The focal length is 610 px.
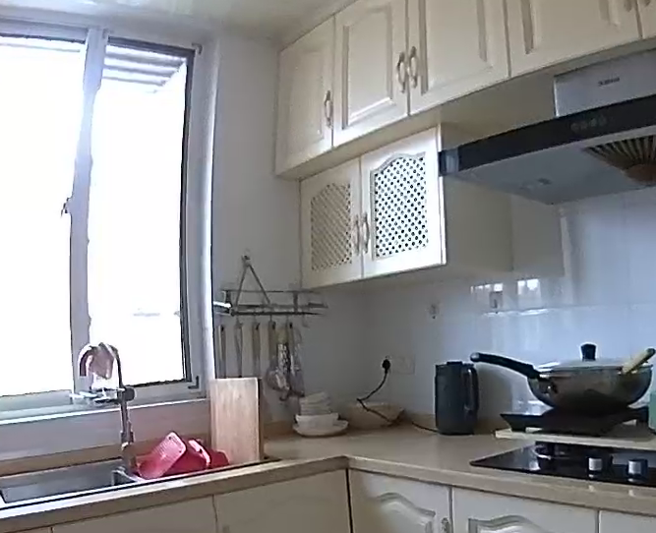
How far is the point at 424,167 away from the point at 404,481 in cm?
96.6

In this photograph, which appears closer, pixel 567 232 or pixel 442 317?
pixel 567 232

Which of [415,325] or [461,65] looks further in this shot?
[415,325]

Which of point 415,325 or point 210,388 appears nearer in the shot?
point 210,388

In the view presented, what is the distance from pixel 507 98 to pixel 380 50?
0.54 metres

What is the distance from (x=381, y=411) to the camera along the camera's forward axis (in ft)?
7.36

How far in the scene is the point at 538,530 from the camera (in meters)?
1.15

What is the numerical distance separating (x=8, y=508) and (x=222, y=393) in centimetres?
81.4

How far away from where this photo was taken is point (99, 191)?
7.062 feet

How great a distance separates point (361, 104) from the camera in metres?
2.00

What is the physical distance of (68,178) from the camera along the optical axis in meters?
2.06

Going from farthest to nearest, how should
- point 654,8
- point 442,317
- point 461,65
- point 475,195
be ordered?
point 442,317 → point 475,195 → point 461,65 → point 654,8

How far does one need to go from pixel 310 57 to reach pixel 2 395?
1637 millimetres

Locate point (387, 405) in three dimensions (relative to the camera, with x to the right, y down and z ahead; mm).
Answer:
(227, 531, 2277)

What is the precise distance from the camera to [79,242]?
6.674 ft

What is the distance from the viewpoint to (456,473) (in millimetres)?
1343

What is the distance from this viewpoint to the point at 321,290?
7.978 ft

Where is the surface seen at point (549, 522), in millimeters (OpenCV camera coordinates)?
(457, 532, 1128)

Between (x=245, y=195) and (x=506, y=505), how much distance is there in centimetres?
154.8

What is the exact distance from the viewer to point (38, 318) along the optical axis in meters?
1.91

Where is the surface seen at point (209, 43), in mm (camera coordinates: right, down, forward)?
(-517, -935, 2394)

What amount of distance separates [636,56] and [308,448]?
1449mm

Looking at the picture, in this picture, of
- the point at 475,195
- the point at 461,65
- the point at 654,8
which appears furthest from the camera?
the point at 475,195
